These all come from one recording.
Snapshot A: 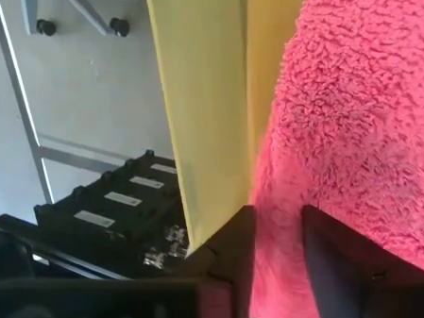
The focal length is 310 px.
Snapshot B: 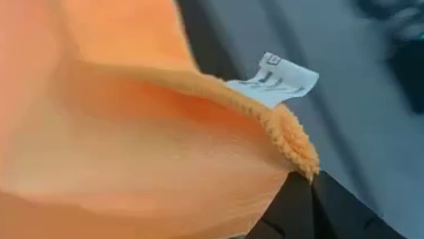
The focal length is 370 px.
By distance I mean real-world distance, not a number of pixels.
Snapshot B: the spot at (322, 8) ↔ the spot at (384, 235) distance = 2.52 meters
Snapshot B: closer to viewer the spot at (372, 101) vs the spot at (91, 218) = The spot at (91, 218)
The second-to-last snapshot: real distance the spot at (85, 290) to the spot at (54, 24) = 1.46 meters
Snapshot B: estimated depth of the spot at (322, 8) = 2.37 meters
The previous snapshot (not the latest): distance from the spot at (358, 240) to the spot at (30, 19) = 1.48 meters
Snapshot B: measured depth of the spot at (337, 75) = 2.15 meters
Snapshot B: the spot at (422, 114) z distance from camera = 2.51 meters
